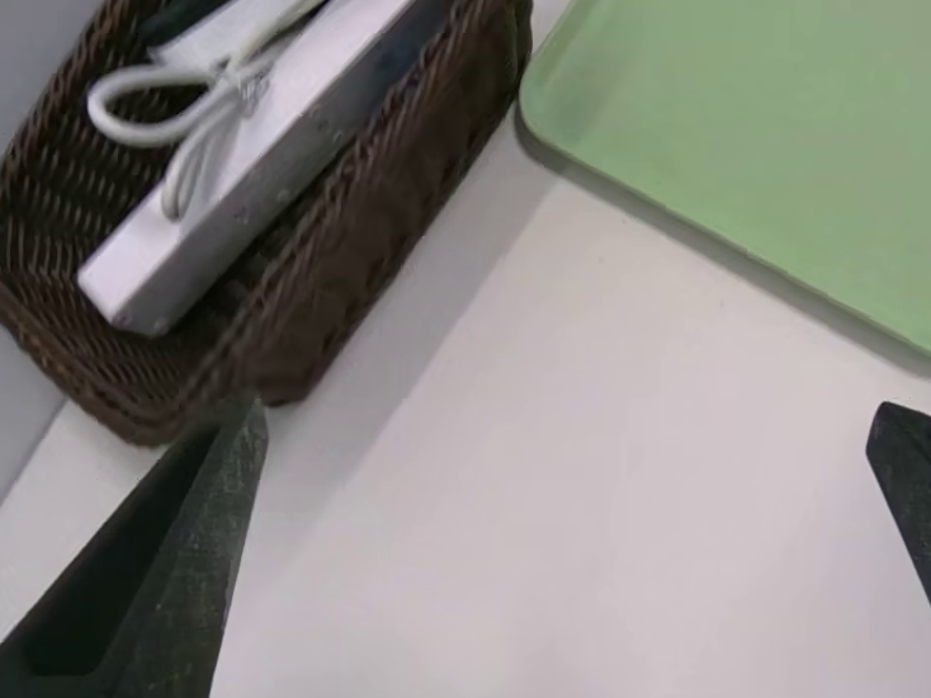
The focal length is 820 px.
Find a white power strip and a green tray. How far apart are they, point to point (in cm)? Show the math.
White power strip: pixel (162, 256), depth ~ 39.2 cm
Green tray: pixel (929, 142), depth ~ 33.2 cm
Gap in the image plane ~ 34.0 cm
Depth gap = 39.2 - 33.2 = 6.0 cm
Total distance = sqrt(gap in the image plane**2 + depth gap**2) = sqrt(34.0**2 + 6.0**2) = 34.5 cm
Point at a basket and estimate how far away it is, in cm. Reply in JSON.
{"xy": [258, 339], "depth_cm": 33.4}
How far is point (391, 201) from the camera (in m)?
0.38
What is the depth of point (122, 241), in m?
0.40
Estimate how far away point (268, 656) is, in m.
0.42
